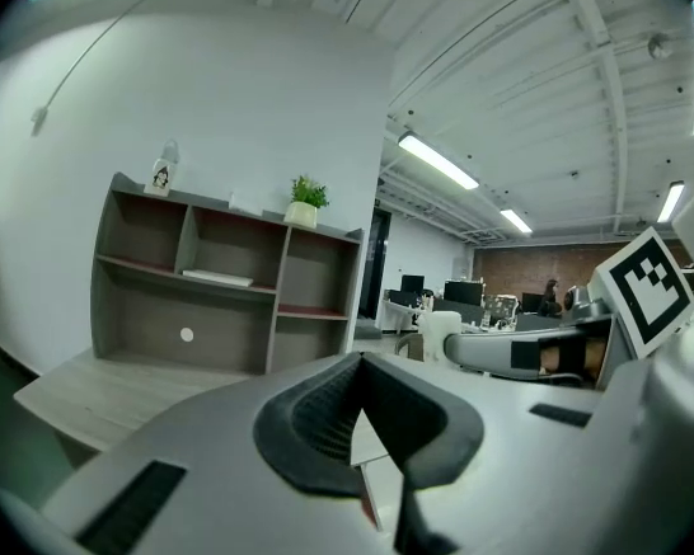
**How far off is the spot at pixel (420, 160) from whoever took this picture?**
2.09 m

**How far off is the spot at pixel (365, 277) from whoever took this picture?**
3.77 m

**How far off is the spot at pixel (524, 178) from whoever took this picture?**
1.78 m

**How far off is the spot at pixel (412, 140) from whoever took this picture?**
1.35 m

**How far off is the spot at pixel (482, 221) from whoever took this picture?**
3.35 m

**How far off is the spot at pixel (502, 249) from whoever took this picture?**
3.73 m

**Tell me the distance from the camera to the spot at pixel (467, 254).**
4.35 m

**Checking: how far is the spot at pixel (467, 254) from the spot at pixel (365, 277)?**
2.80 m

